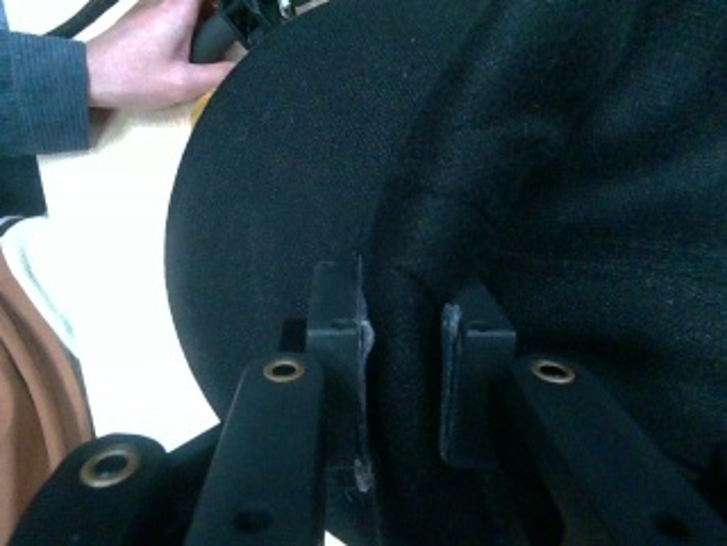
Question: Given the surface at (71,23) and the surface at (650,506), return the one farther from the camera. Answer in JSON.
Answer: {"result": "surface at (71,23)"}

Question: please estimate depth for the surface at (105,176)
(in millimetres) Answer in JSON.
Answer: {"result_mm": 386}

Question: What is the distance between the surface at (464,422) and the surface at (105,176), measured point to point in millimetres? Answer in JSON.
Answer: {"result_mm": 391}

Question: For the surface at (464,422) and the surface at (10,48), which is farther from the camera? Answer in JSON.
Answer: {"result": "surface at (10,48)"}

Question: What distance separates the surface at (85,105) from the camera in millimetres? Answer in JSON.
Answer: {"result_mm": 345}

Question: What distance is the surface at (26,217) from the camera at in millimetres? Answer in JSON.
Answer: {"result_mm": 436}

